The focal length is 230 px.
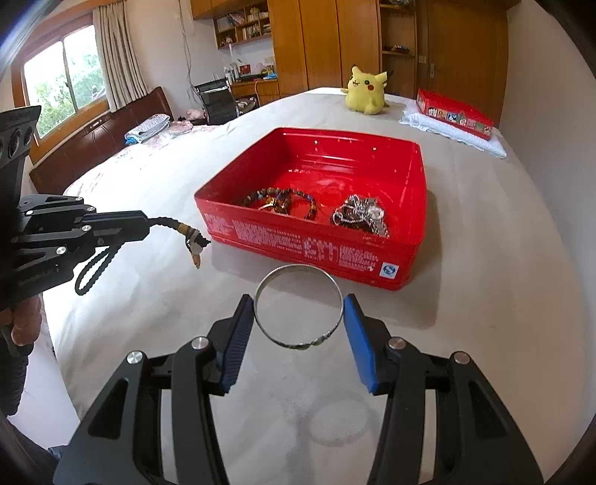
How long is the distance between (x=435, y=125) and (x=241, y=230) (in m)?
0.609

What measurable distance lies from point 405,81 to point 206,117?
222.3cm

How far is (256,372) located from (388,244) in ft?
0.500

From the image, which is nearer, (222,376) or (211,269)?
(222,376)

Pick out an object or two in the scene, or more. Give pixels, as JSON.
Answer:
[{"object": "thin silver bangle", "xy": [298, 306]}]

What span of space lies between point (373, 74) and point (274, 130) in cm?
190.4

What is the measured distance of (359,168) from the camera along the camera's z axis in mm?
363

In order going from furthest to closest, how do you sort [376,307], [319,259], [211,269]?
[211,269] → [319,259] → [376,307]

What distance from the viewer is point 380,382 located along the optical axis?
0.061m

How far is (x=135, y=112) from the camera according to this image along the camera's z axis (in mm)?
1695

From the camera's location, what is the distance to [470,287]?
7.80 inches

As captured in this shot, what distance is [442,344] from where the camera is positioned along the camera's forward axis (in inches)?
6.50

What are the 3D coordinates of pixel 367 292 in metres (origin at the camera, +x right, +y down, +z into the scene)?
(0.067, 0.047, 0.214)

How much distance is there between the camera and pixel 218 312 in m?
0.212

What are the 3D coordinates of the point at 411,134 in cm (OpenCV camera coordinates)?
(29.4, -28.7, 49.6)

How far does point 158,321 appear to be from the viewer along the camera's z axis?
20.6cm

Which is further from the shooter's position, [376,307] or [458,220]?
[458,220]

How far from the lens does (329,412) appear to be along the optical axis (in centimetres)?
14.2
